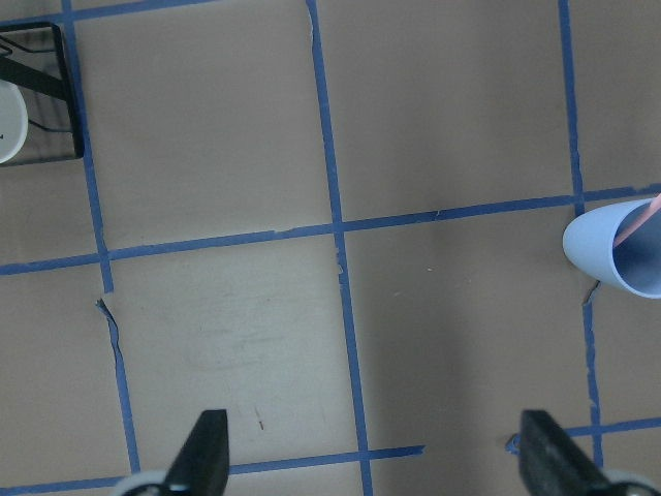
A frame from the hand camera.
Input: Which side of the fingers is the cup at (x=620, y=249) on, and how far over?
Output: Looks like 0.271 metres right.
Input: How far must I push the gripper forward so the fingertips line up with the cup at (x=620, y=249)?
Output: Looks like 0.315 metres.
